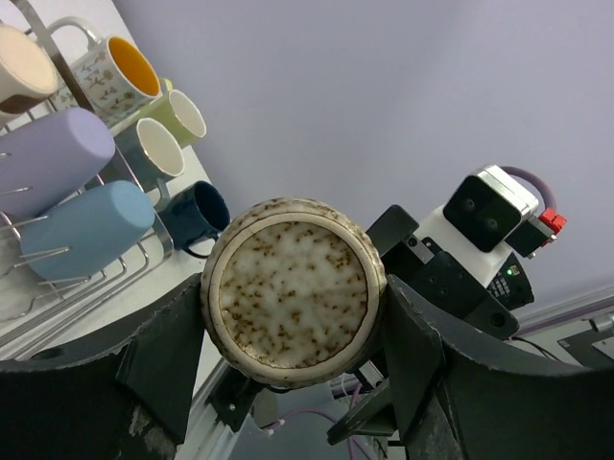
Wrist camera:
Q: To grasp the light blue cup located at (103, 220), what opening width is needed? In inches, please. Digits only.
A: 2.7
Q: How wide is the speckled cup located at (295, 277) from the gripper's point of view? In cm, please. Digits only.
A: 6.1
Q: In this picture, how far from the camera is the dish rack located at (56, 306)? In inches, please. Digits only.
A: 15.2
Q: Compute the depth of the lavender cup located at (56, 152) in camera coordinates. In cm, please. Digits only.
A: 32.3
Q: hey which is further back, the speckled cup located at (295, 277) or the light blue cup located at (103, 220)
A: light blue cup
